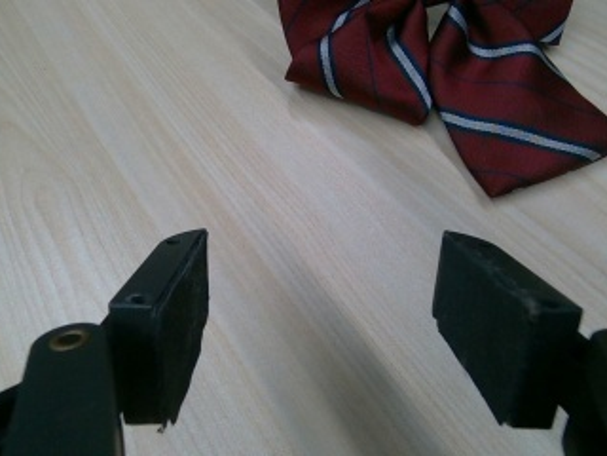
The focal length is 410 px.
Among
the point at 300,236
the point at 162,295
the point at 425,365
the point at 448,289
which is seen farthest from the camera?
the point at 300,236

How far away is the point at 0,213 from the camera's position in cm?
18.1

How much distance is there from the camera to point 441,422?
0.137 metres

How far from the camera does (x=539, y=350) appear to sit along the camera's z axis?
0.070 metres

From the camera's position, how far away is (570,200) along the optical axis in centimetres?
16.7

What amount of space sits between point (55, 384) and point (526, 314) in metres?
0.072

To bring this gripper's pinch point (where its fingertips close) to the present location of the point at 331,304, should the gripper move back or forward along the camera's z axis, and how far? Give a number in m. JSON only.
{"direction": "forward", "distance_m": 0.042}

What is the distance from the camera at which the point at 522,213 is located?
0.542ft

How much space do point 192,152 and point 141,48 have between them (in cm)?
7.8

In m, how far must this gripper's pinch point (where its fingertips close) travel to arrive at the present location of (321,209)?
0.061

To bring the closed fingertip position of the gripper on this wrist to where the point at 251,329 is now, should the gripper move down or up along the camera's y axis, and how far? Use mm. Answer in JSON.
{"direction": "down", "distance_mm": 31}

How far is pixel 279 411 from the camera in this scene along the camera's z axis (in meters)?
0.141

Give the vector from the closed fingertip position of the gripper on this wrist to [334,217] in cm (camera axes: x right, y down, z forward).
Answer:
(1.0, -1.1, 5.7)

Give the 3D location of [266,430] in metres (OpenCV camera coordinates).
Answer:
(-0.013, 0.068, 0.139)

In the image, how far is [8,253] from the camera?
0.172 meters

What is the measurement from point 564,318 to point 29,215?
7.90 inches

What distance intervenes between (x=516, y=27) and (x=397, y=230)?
100mm

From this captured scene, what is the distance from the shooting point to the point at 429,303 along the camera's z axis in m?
0.153

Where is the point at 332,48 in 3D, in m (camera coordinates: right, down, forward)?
(0.012, -0.075, 0.173)

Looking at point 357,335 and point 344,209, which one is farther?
point 344,209

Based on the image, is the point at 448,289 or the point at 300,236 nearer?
the point at 448,289

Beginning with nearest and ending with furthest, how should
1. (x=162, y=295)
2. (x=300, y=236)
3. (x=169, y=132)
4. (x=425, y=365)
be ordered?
1. (x=162, y=295)
2. (x=425, y=365)
3. (x=300, y=236)
4. (x=169, y=132)

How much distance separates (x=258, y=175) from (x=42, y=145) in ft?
0.364

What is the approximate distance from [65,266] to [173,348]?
12.2 centimetres

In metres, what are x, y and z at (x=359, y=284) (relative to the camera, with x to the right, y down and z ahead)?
(0.021, 0.021, 0.158)

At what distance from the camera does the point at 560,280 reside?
0.154 metres

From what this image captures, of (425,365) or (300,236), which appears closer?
(425,365)
